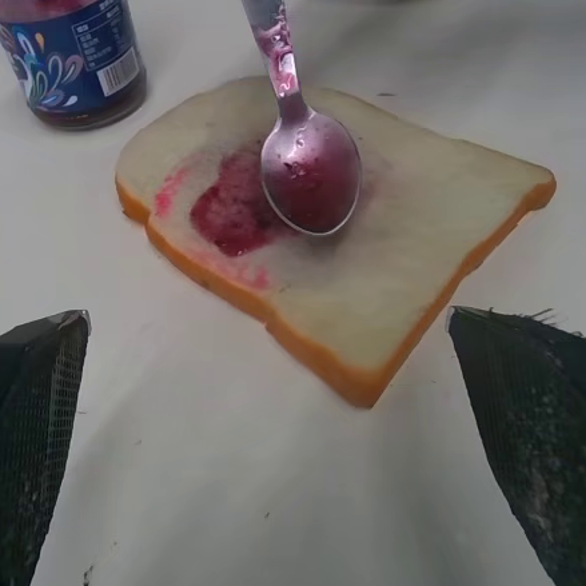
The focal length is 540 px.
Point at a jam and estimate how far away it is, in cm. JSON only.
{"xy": [56, 10], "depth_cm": 20.4}
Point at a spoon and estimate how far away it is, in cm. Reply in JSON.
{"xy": [311, 167], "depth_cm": 15.0}
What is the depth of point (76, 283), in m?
0.192
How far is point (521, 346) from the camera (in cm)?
7.8
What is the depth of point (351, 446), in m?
0.144
